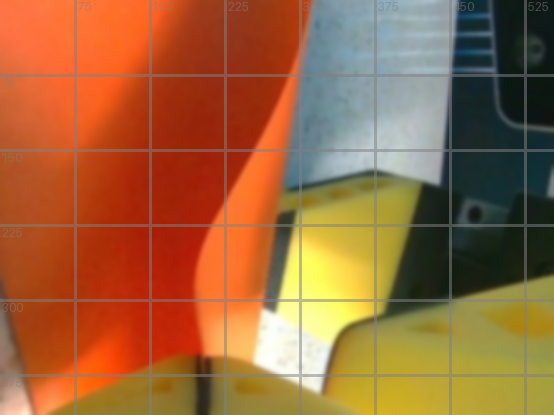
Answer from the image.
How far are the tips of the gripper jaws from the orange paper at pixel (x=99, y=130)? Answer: Around 0.048 metres
